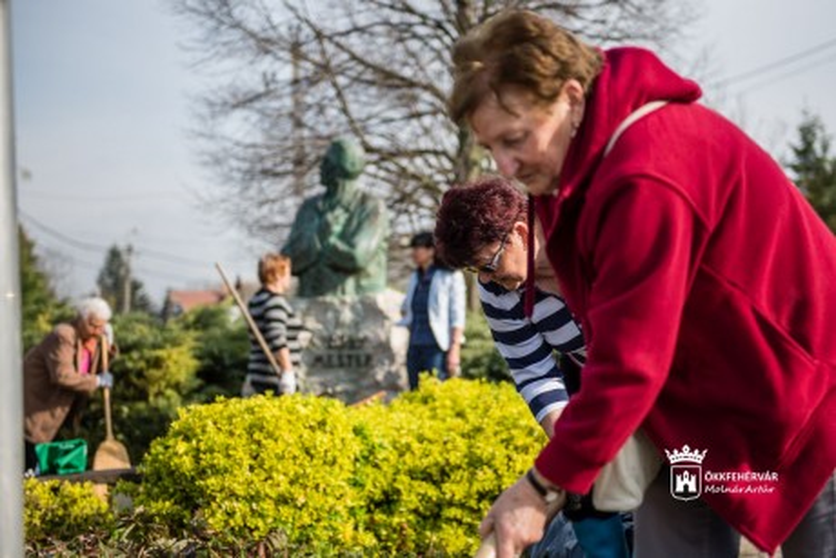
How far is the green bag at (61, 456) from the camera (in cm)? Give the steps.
Opposite edges: (36, 459), (88, 453)
True span: about 32.6 cm
Apparent span = sqrt((88 - 36)^2 + (459 - 453)^2) = 52 px
Focal length: about 1130 px
Distance from the camera = focal length * true span / apparent span = 1130 * 32.6 / 52 = 708.4 cm
